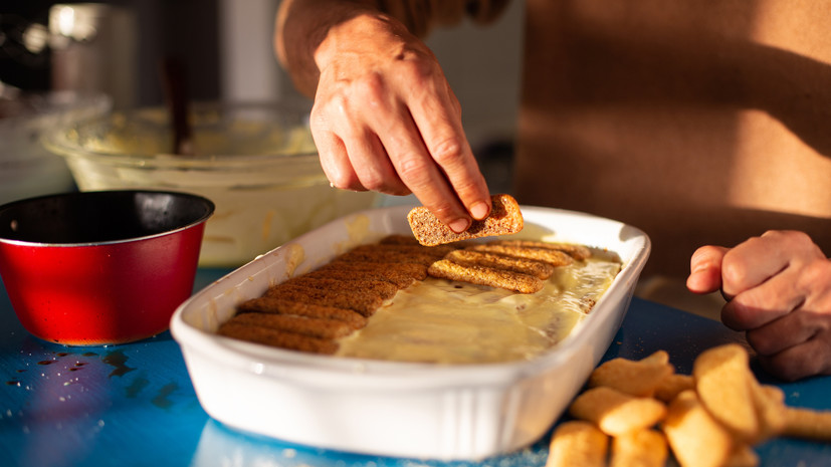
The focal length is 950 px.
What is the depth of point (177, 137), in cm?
103.4
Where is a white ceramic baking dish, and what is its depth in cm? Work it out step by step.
Pixel: (396, 387)
Edges: (191, 375), (609, 342)
Apparent span = √((609 - 191)² + (375 - 342)²) = 419 px
Real span ≈ 24.4 cm
Depth = focal length · real span / apparent span = 950 · 24.4 / 419 = 55.3 cm
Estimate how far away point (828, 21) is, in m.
0.830
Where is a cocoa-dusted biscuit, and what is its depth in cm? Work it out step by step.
Pixel: (301, 310)
Edges: (237, 305), (366, 318)
Apparent span = √((366 - 237)² + (318 - 305)²) = 130 px
Real span ≈ 8.9 cm
Depth = focal length · real span / apparent span = 950 · 8.9 / 130 = 65.0 cm
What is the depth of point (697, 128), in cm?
93.7
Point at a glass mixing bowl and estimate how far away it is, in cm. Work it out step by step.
Pixel: (217, 169)
Edges: (48, 136), (374, 202)
Apparent span = √((374 - 48)² + (202 - 136)²) = 333 px
Real span ≈ 30.3 cm
Depth = focal length · real span / apparent span = 950 · 30.3 / 333 = 86.4 cm
